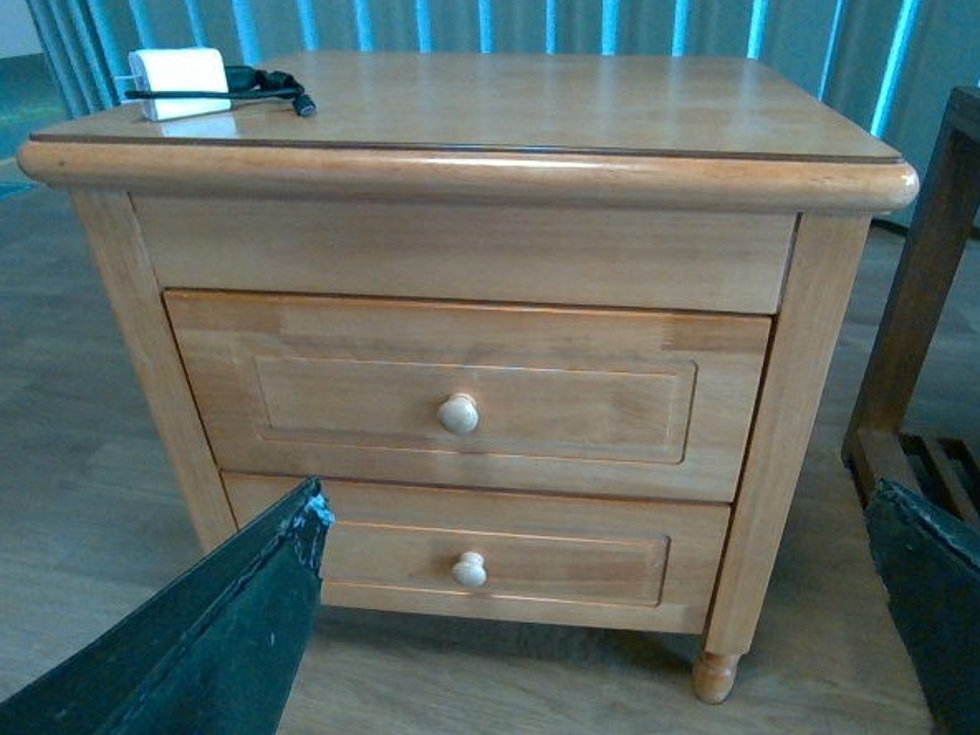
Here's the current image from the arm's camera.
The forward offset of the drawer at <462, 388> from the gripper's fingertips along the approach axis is 27.4 centimetres.
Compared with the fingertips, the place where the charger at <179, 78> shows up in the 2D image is higher.
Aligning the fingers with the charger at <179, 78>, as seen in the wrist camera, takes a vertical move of 1.4 centimetres up.
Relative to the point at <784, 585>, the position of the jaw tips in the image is higher.
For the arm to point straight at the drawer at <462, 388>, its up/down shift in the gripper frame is 16.4 centimetres down.
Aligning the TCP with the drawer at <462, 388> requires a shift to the left.
